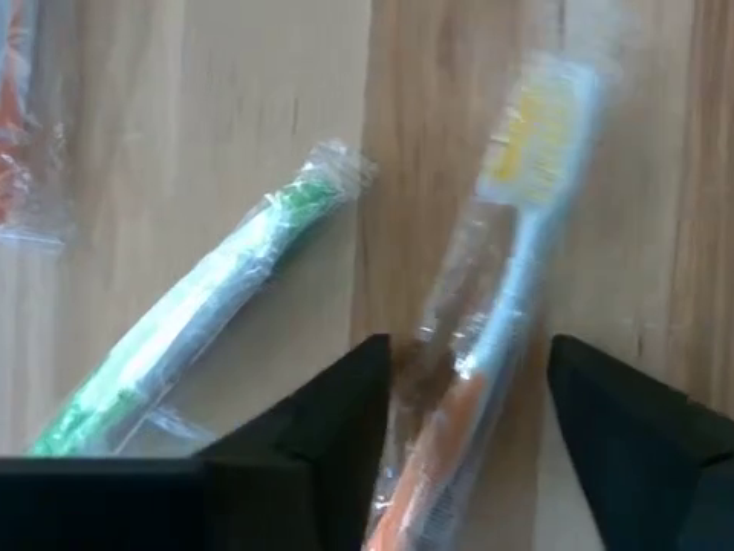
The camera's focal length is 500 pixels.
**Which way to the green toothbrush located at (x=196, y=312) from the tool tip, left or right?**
Left.

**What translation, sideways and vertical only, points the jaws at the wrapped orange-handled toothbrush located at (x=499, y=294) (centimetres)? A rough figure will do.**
0 centimetres right / 2 centimetres up.

